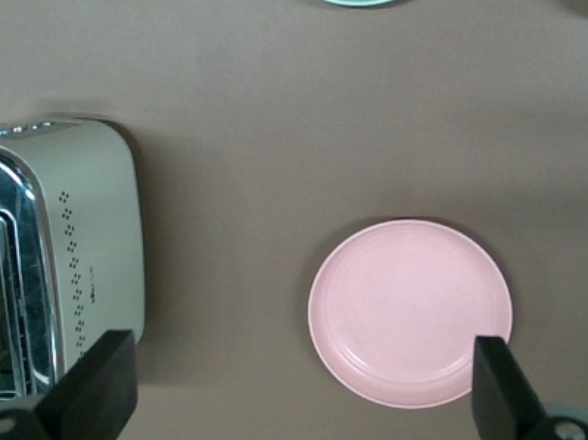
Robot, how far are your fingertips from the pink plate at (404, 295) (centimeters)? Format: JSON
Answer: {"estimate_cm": 42.6}
